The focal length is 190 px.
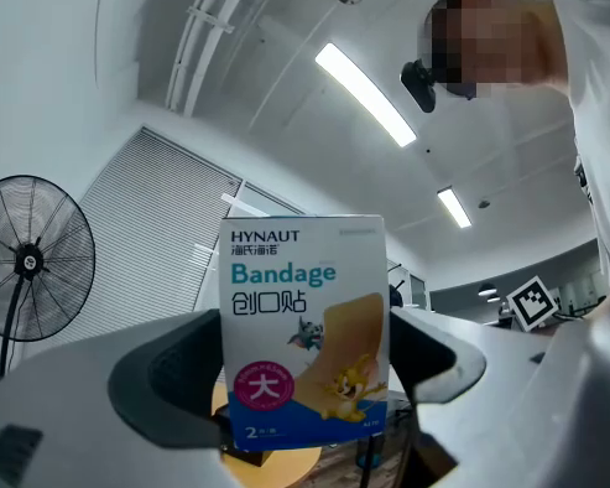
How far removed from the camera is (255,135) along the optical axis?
1.940 meters

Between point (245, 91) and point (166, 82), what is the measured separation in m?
1.010

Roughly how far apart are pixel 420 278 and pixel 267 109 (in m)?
4.285

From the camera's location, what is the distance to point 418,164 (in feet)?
8.490

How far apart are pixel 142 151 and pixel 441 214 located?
476.7 centimetres

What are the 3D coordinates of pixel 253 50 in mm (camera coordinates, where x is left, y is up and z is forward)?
(604, 2202, 1436)

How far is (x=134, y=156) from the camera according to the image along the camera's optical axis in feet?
3.547

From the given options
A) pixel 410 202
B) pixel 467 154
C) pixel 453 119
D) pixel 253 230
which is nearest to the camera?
pixel 253 230

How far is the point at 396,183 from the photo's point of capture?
2.946 m

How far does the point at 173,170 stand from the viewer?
4.232ft

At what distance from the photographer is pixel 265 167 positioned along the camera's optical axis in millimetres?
1919

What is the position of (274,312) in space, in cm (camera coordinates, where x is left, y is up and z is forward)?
(1.7, -3.8, 10.1)

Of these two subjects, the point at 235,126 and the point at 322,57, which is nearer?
the point at 322,57

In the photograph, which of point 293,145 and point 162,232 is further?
point 293,145

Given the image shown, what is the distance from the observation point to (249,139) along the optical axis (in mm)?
1868

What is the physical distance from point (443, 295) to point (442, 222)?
161.9 cm

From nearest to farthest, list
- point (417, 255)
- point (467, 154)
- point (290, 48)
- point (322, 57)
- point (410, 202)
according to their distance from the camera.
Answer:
point (322, 57), point (290, 48), point (467, 154), point (410, 202), point (417, 255)

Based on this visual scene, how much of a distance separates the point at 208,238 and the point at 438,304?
179.80 inches

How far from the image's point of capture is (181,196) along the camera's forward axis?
129.8cm

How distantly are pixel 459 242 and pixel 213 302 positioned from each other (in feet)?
16.227

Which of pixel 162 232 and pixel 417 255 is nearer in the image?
pixel 162 232

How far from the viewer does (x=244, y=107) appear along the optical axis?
190.8cm

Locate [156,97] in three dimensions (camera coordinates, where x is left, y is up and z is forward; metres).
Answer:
(1.506, 1.426, 1.224)
